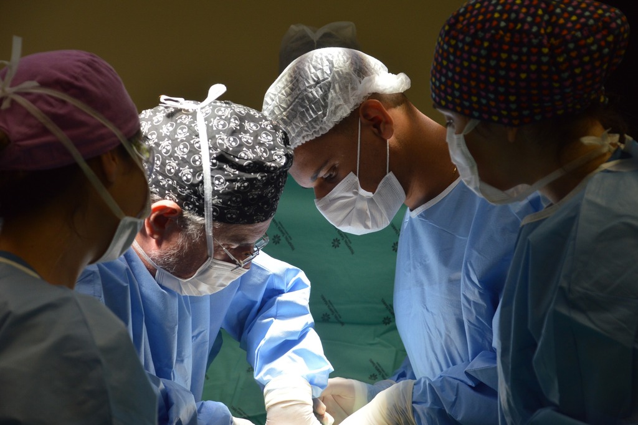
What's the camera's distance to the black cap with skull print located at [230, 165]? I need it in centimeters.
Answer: Roughly 129.6cm.
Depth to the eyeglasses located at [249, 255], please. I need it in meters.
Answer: Roughly 1.388m.
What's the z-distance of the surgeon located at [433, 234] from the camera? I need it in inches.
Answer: Roughly 57.0in.
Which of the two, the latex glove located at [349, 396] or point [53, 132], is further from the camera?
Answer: The latex glove located at [349, 396].
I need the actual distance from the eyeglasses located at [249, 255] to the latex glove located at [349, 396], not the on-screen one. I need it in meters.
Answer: Roughly 0.363m.
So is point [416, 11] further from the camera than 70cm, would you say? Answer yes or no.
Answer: Yes.
